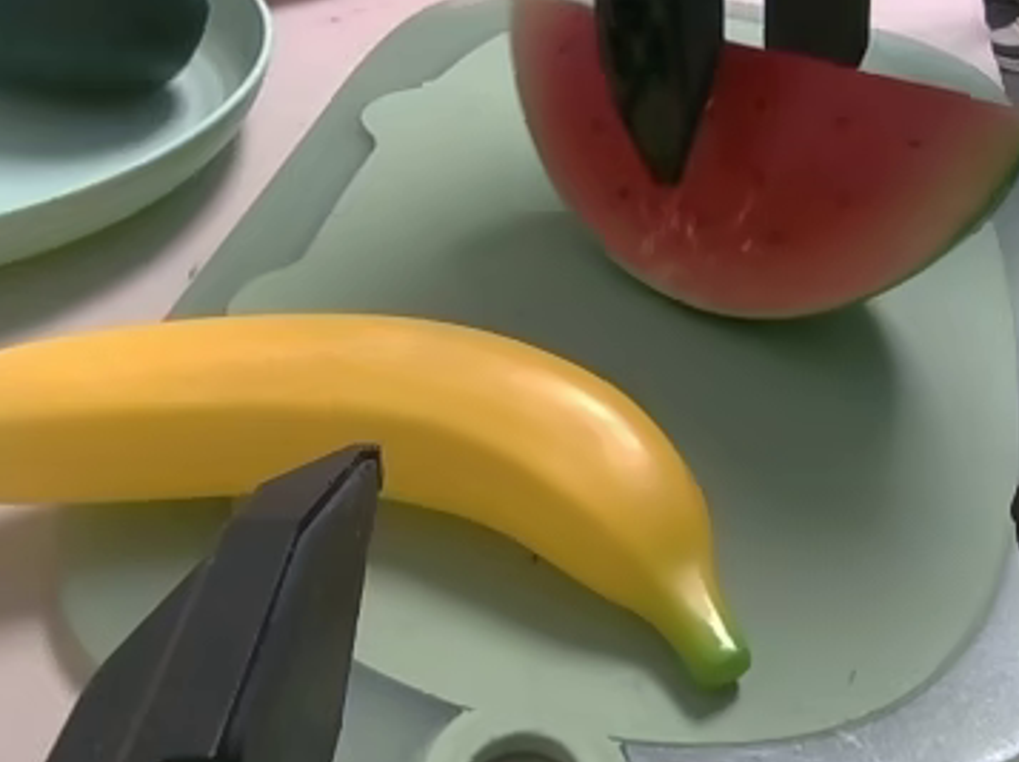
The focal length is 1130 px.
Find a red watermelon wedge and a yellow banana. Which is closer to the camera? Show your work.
Red watermelon wedge: at (837, 181), depth ≈ 24.0 cm
Yellow banana: at (500, 432), depth ≈ 19.3 cm
Compare the depths: 19.3 < 24.0
Closer: yellow banana
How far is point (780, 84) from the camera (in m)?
0.24
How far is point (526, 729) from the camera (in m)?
0.18
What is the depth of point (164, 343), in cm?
19.7
